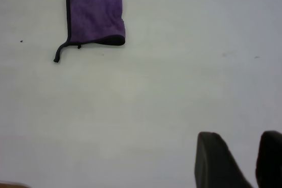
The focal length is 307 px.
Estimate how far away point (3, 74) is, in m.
0.528
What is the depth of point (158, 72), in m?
0.540
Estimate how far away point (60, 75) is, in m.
0.531
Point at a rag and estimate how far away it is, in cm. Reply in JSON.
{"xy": [94, 19], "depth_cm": 57.7}
